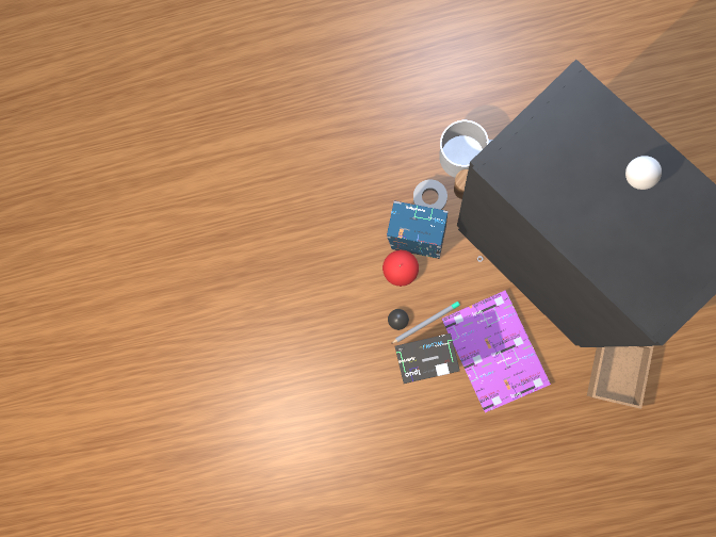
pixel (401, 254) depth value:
4 ft
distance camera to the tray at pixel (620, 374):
4 ft
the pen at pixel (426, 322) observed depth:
4 ft
